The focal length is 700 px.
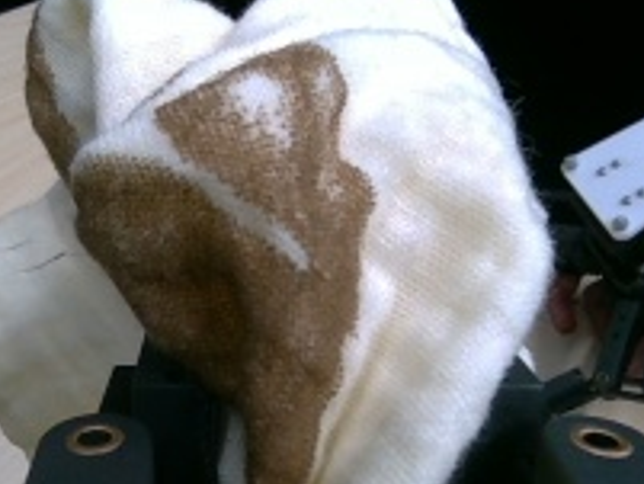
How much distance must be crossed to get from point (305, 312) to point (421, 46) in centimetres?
3.5

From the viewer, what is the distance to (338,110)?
0.261ft

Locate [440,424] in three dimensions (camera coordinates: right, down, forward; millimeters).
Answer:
(13, 20, 76)

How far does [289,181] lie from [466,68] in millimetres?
28

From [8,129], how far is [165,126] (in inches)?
16.81

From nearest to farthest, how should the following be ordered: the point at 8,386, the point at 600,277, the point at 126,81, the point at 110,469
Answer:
the point at 110,469
the point at 126,81
the point at 8,386
the point at 600,277

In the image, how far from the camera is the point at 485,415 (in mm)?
80

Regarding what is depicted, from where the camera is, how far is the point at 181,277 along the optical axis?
7.8 centimetres

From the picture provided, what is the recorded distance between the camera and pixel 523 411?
0.270 feet

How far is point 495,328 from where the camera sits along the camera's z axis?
3.11 inches

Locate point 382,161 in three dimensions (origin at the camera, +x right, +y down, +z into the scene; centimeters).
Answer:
(0.7, -0.9, 8.0)

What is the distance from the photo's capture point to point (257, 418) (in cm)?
7.7

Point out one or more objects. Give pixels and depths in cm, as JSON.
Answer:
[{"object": "cloth", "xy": [398, 158], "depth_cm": 8.0}]

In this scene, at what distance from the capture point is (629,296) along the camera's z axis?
14.55 inches

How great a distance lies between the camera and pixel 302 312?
7.5cm

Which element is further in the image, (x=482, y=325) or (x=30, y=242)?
(x=30, y=242)

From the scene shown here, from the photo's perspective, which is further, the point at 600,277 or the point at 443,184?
the point at 600,277

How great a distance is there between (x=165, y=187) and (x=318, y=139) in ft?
0.058
